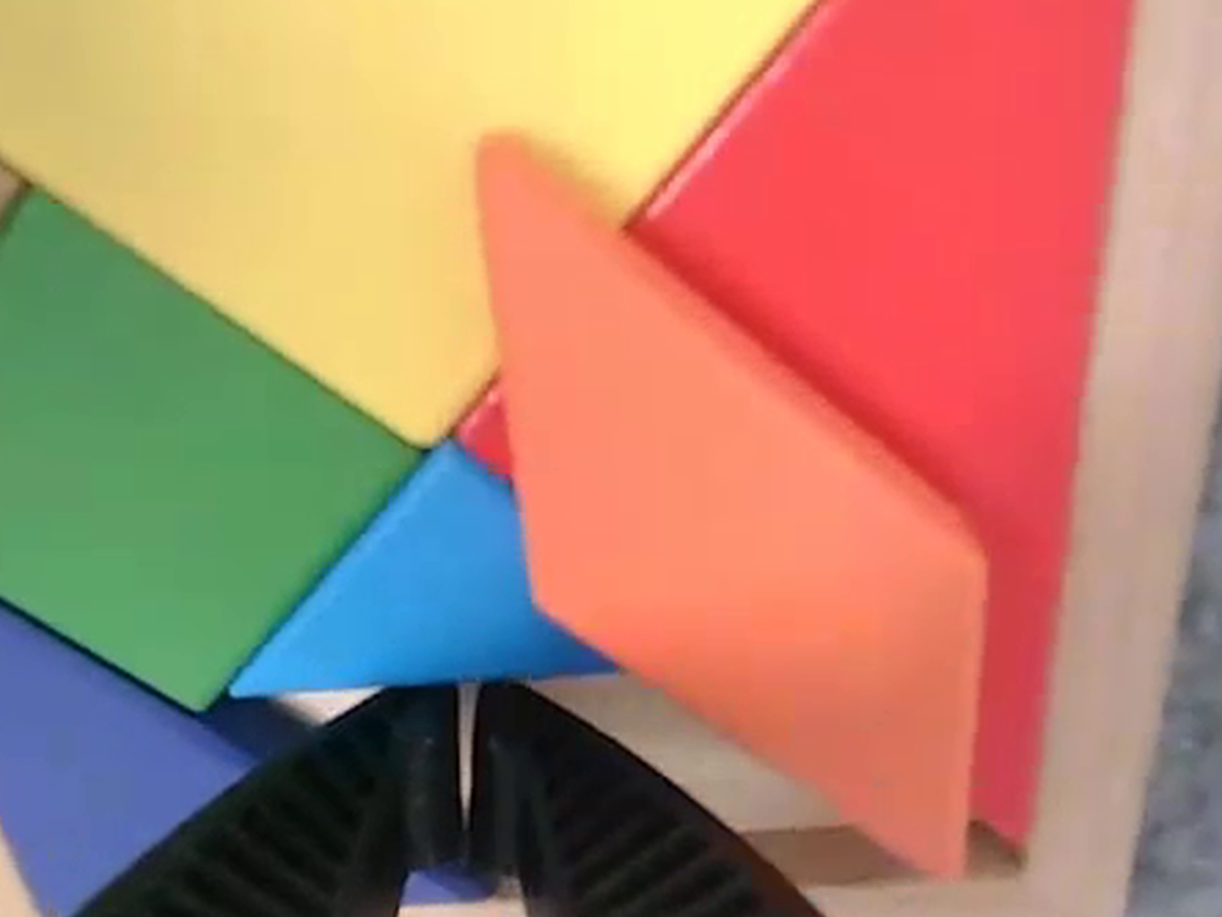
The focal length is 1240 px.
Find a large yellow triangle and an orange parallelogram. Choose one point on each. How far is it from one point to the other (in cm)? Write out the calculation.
Large yellow triangle: at (339, 72), depth: about 8.7 cm
Orange parallelogram: at (711, 513), depth: about 9.7 cm
Gap in the image plane: about 4.1 cm
Depth gap = 9.7 - 8.7 = 1.0 cm
Straight-line distance = sqrt(gap in the image plane^2 + depth gap^2) = sqrt(4.1^2 + 1.0^2) = 4.2 cm
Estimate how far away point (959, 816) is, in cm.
11.0
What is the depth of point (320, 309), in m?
0.095
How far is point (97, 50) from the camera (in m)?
0.087
